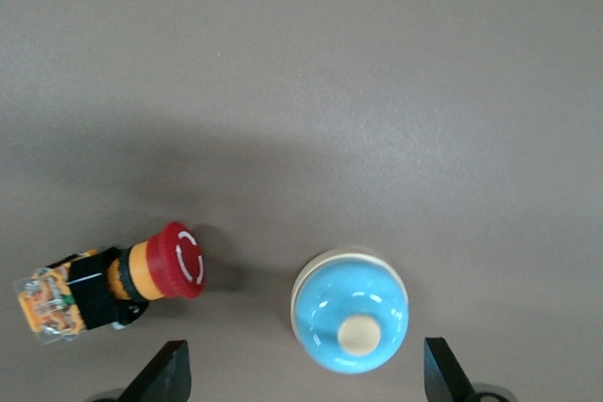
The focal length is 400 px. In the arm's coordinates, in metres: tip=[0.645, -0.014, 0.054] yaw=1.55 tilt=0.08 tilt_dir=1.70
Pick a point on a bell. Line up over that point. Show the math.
Bell: at (348, 310)
Where the gripper would land: (304, 318)
Offset right in the picture: about 0.021 m
Offset up in the picture: about 0.005 m
Picture right, in the arm's axes = (cos(yaw), sin(yaw)) = (cos(1.55), sin(1.55)) = (0.021, 1.000)
Picture up, in the arm's axes = (-sin(yaw), cos(yaw)) = (-1.000, 0.021)
Move = offset right * picture right + offset up * picture up = 0.021 * (0.021, 1.000) + 0.005 * (-1.000, 0.021) = (-0.005, 0.021) m
Goal = tip + move = (0.645, -0.014) + (-0.005, 0.021) = (0.640, 0.007) m
Length of the move = sqrt((-0.005)^2 + 0.021^2) = 0.022 m
Lined up already (within 0.02 m)? 0.022 >= 0.02, so no
